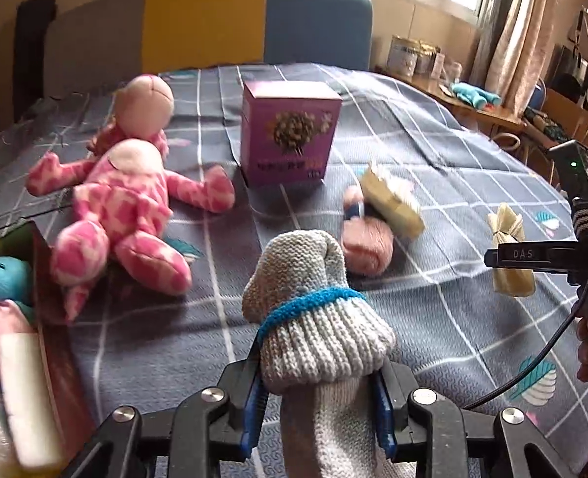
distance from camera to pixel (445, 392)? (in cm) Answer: That's 18.5 centimetres.
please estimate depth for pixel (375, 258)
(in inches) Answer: Around 9.9 inches.
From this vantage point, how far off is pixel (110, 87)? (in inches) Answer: It's 24.2 inches away.
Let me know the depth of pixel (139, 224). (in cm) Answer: About 21.8 centimetres from the camera.
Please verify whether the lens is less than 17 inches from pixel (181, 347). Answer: Yes.
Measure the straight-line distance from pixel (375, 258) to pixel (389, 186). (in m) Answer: Approximately 0.085 metres.
